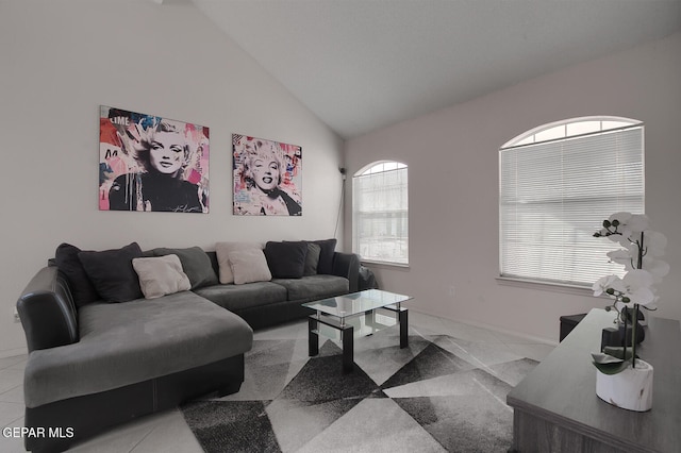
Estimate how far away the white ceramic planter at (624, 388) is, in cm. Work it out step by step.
Edges: (595, 385), (653, 385)
Real size ≈ 17.2 cm
Size in the image = 653 − 595 = 58 px
Focal length ≈ 320 px
Distance = focal length × real size / size in the image = 320 × 17.2 / 58 = 94.9 cm
